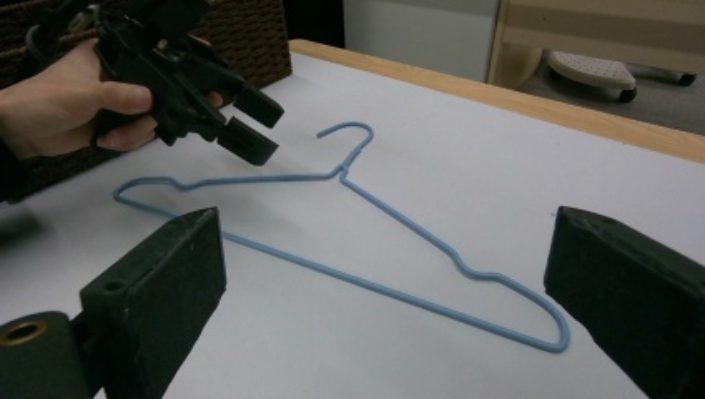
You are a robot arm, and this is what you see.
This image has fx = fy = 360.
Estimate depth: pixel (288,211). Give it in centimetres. 31.1 centimeters.
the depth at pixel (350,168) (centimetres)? 35.1 centimeters.
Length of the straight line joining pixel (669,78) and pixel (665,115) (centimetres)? 35.8 centimeters.
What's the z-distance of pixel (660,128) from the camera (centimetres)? 38.7 centimeters.
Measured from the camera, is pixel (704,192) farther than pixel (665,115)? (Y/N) N.
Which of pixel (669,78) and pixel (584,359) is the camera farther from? Pixel (669,78).
